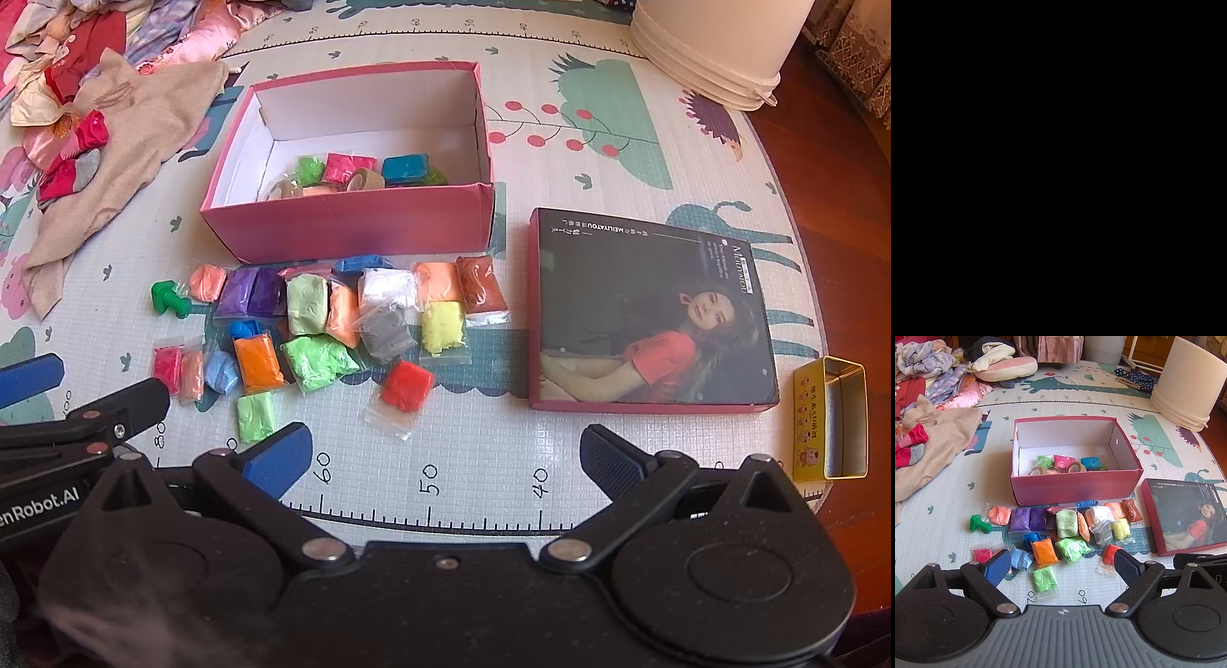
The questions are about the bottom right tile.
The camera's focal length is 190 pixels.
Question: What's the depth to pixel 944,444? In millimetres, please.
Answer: The camera is 503 millimetres from pixel 944,444.

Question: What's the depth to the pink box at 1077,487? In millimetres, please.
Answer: The camera is 409 millimetres from the pink box at 1077,487.

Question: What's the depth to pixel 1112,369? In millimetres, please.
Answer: The camera is 1033 millimetres from pixel 1112,369.

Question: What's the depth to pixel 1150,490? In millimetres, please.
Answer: The camera is 453 millimetres from pixel 1150,490.

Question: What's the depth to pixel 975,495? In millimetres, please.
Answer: The camera is 461 millimetres from pixel 975,495.

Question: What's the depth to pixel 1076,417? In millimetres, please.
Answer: The camera is 481 millimetres from pixel 1076,417.

